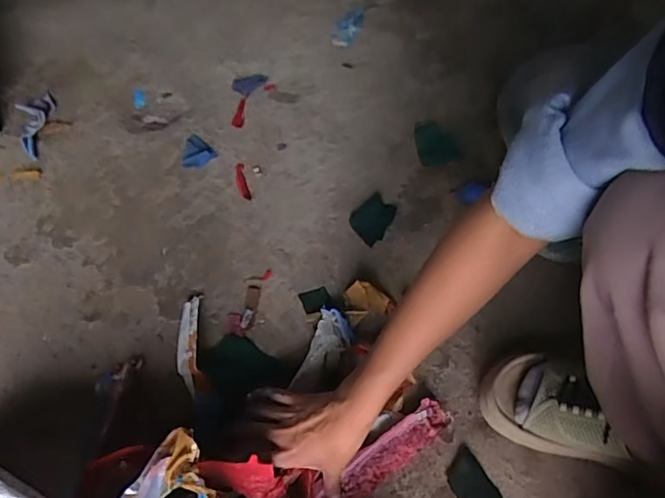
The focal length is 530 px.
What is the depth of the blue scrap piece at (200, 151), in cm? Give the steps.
Edge pixels: (182, 154), (217, 154)
Physical size ≈ 4.8 cm
Size in the image = 217 - 182 = 35 px
Depth = focal length · physical size / size in the image = 530 · 4.8 / 35 = 72.7 cm
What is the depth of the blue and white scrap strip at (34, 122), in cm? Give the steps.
Edge pixels: (28, 101), (38, 162)
Physical size ≈ 8.4 cm
Size in the image = √((38 - 28)² + (162 - 101)²) = 62 px
Depth = focal length · physical size / size in the image = 530 · 8.4 / 62 = 71.8 cm
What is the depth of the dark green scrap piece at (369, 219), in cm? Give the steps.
Edge pixels: (359, 238), (394, 204)
Physical size ≈ 6.3 cm
Size in the image = √((394 - 359)² + (238 - 204)²) = 49 px
Depth = focal length · physical size / size in the image = 530 · 6.3 / 49 = 68.1 cm
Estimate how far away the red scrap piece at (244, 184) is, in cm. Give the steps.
Edge pixels: (237, 163), (248, 201)
Physical size ≈ 5.2 cm
Size in the image = √((248 - 237)² + (201 - 163)²) = 40 px
Depth = focal length · physical size / size in the image = 530 · 5.2 / 40 = 68.9 cm
